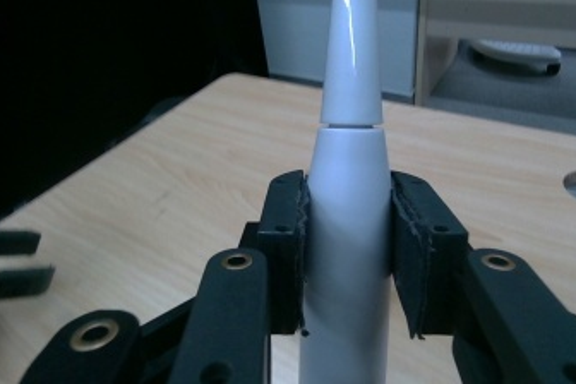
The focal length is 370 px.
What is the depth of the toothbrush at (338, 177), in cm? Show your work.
Real span ≈ 2.1 cm
Edge pixels: (307, 176), (389, 180)
Span in pixels = √((389 - 307)² + (180 - 176)²) = 82 px
Distance from the camera = focal length × real span / span in pixels = 370 × 2.1 / 82 = 9.5 cm
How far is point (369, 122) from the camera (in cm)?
9.4
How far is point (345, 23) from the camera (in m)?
0.094
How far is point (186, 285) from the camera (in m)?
0.327
